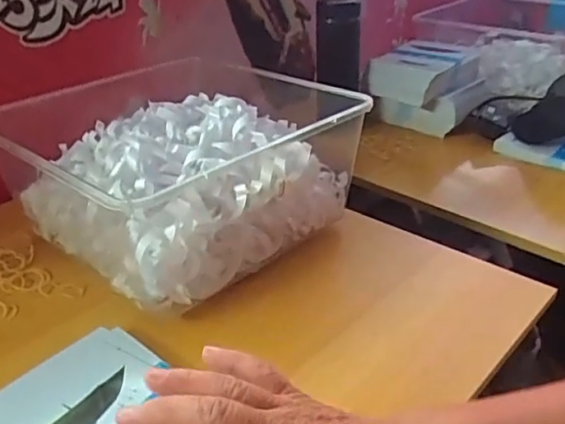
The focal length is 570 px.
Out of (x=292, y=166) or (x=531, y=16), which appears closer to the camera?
(x=292, y=166)

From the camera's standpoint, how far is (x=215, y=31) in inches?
36.47

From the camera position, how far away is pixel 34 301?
1.770ft

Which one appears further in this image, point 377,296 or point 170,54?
point 170,54

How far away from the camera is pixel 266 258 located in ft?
1.827

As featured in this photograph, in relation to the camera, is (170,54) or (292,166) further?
(170,54)

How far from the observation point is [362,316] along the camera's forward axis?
20.46 inches

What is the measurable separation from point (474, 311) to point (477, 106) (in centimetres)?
55.2

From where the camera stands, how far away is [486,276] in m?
0.560

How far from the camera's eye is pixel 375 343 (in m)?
0.495

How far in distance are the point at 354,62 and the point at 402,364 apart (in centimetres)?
60.7

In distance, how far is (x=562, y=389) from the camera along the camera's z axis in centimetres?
30.8

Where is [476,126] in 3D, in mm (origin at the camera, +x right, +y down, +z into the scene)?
(331, -144, 967)

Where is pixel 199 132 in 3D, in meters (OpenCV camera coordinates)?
(-0.078, -0.075, 0.544)

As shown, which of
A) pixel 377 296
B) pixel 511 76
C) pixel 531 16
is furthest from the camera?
pixel 531 16

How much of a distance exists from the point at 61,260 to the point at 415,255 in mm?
368

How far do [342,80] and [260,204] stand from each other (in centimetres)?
52.6

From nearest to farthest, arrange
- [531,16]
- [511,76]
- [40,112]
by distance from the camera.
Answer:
[40,112]
[511,76]
[531,16]

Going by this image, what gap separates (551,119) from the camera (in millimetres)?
918

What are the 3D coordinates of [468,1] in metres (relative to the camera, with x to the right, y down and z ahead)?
(0.402, -0.454, 1.243)

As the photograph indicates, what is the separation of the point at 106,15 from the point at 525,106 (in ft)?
2.335

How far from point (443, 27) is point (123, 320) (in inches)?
35.82

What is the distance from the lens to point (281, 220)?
563 mm
